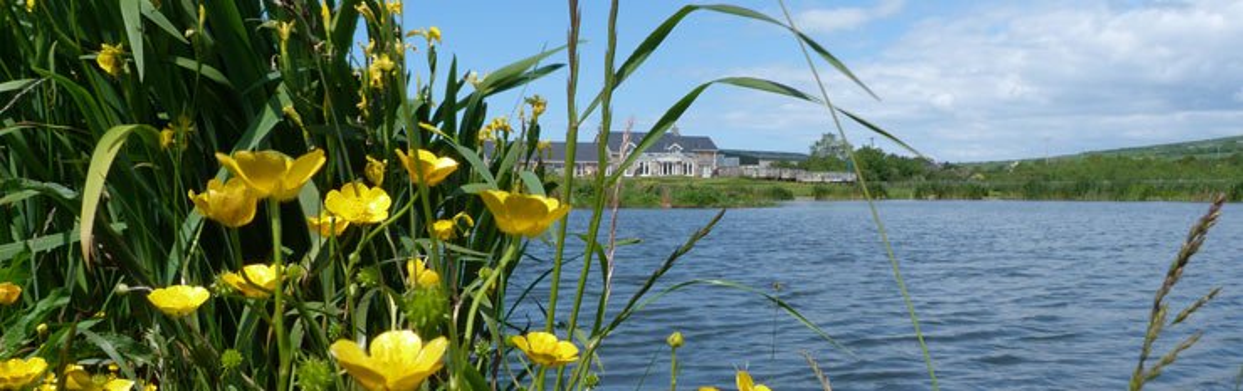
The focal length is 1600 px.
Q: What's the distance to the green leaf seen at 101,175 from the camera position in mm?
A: 748 mm
